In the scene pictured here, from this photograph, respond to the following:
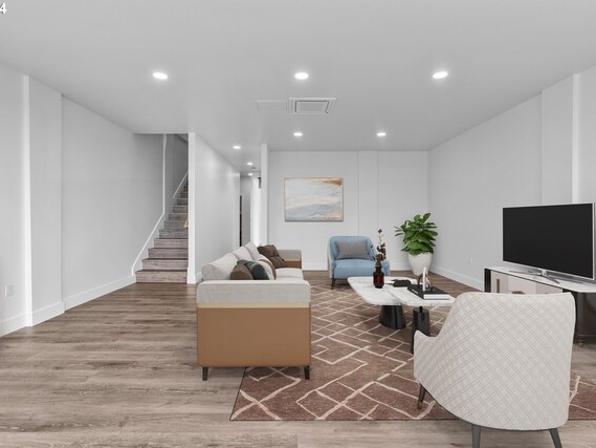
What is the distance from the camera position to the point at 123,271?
20.5 feet

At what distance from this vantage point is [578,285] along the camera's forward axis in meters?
3.53

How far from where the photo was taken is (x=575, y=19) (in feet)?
9.27

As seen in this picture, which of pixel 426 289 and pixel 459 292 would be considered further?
pixel 459 292

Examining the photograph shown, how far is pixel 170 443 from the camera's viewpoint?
192 cm

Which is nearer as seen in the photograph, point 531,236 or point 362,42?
point 362,42

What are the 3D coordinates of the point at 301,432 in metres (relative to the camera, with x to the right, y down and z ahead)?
(0.02, 1.19, 2.03)

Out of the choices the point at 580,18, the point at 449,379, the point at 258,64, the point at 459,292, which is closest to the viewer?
the point at 449,379

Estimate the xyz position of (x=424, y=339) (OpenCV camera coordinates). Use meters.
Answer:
(0.73, 0.66, 2.04)

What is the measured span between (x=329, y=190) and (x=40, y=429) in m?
6.94

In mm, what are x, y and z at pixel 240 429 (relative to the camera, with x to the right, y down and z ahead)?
(-334, 1192, 2056)

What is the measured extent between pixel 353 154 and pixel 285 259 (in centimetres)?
353

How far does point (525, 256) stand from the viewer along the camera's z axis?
4337 mm

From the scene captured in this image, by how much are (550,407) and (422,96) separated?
12.6ft

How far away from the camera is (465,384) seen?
1.72 metres

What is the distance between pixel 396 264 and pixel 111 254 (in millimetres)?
5962

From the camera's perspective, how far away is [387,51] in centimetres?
335

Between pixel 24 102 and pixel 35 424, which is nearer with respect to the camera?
pixel 35 424

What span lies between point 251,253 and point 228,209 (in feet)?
17.1

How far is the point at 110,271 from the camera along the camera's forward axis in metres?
5.86

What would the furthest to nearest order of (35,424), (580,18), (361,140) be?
(361,140) > (580,18) > (35,424)

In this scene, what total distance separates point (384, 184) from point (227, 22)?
6.13 meters

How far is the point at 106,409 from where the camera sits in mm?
2253
